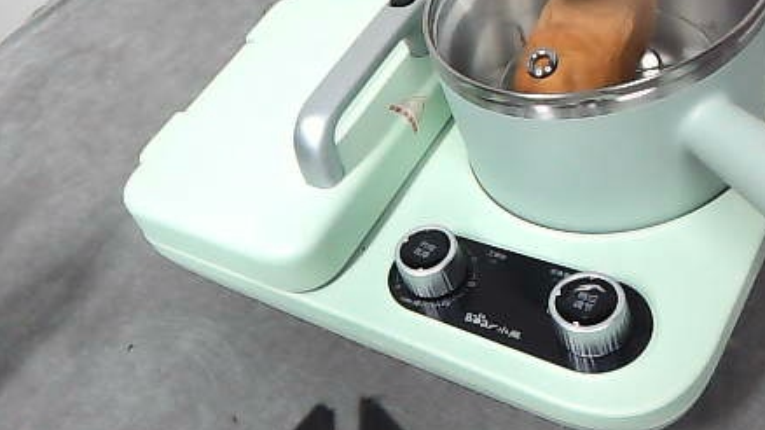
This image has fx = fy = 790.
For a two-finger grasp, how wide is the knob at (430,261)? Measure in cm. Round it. 3 centimeters.
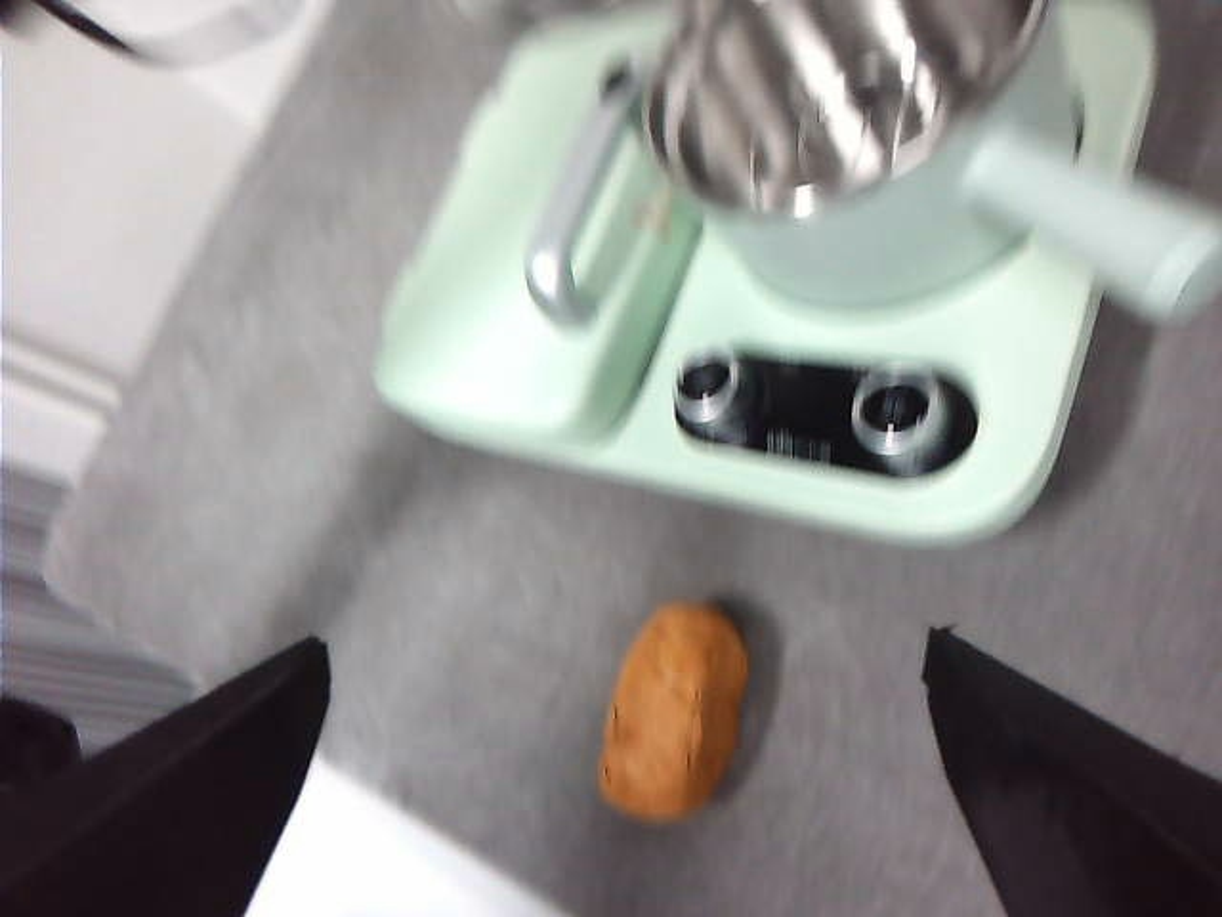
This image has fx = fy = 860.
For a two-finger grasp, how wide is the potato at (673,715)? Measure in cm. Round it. 6 centimeters.
